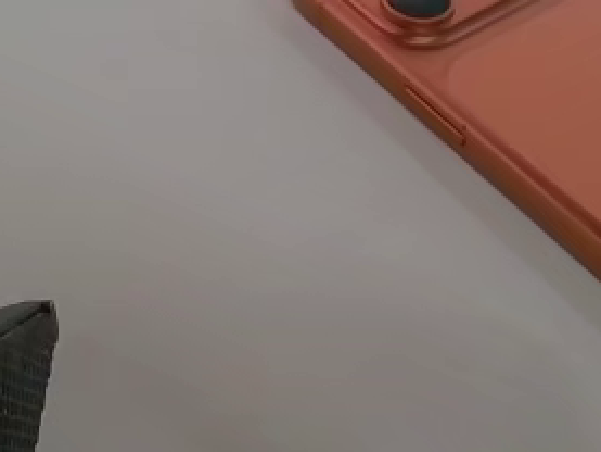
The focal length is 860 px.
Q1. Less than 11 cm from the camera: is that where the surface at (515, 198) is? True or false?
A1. False.

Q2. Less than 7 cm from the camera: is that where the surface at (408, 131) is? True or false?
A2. False.

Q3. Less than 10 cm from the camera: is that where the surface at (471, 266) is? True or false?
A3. False.

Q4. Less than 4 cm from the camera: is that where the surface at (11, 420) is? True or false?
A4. False.

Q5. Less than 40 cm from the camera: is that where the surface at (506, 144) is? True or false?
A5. True.

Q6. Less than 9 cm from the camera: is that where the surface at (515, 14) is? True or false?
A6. False.

